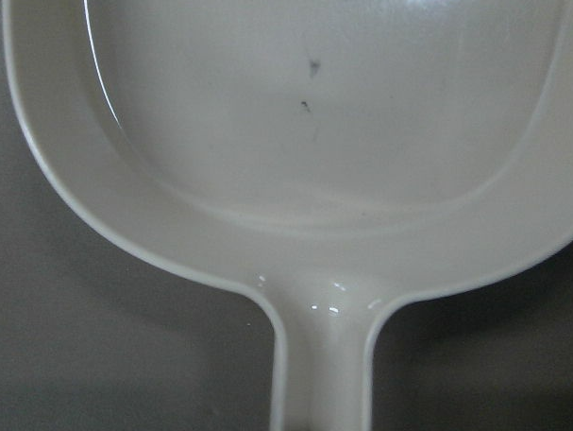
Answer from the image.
1. What distance separates the point at <364, 171> from the camera? Use centimeters.
about 19.4 centimeters
2. What's the depth to the point at <175, 294>? Use centimeters.
about 19.4 centimeters
3. Can you tell how far the point at <284, 111> is from the camera? Use centimeters.
about 19.1 centimeters
4. What's the distance from my viewpoint to the point at <429, 305>? Use centimeters.
about 19.9 centimeters
5. 14 centimeters — is the point at <536, 141> closer than that to the camera?
nope
